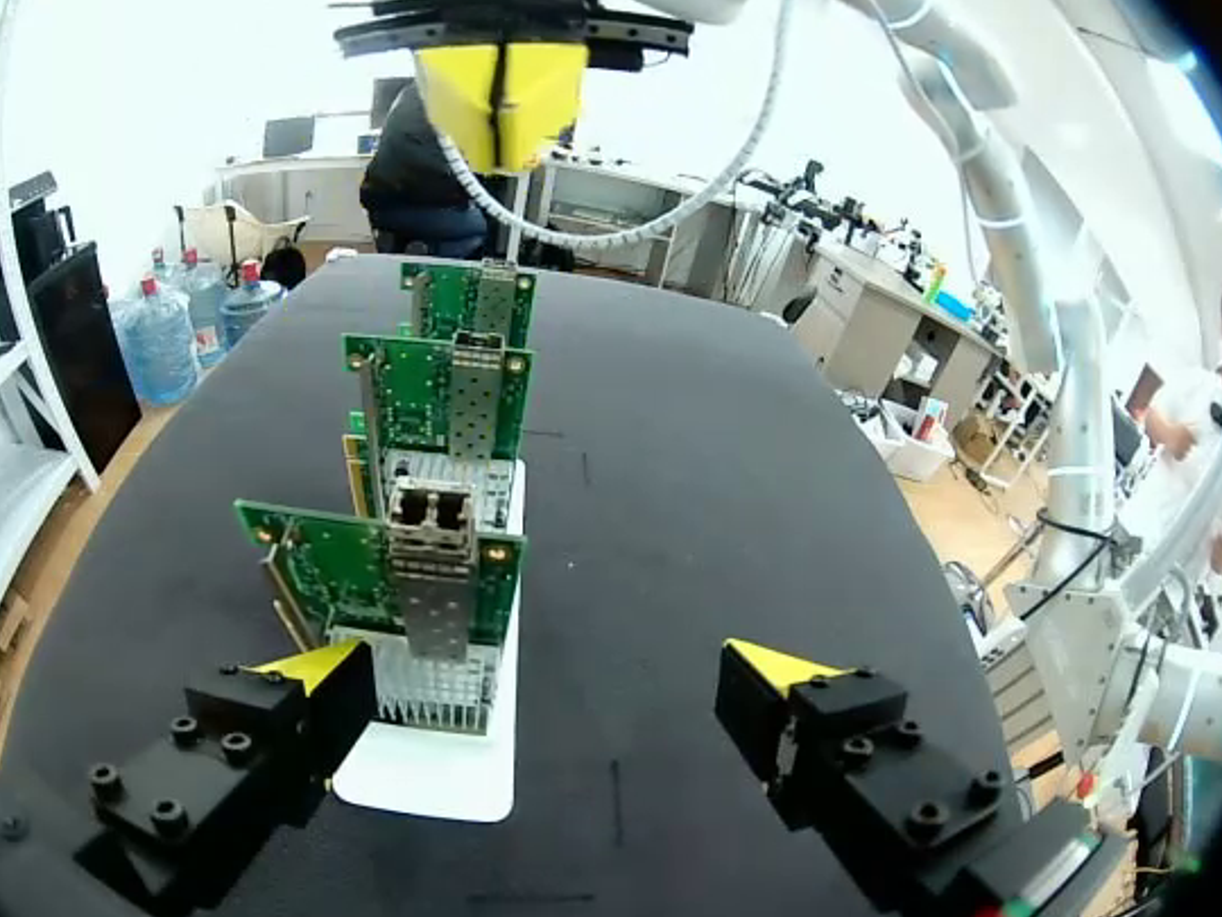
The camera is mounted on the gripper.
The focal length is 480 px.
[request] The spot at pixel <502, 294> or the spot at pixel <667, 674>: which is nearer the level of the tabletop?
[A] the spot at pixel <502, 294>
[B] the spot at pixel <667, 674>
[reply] B
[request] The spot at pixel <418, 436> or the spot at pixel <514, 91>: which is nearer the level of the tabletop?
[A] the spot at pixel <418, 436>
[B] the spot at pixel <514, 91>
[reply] A
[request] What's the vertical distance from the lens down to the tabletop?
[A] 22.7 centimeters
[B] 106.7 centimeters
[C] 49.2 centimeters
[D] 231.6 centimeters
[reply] A
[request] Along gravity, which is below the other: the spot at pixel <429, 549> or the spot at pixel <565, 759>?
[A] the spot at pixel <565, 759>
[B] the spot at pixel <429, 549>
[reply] A
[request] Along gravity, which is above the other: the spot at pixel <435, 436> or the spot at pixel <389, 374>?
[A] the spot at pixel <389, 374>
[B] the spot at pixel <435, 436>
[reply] A
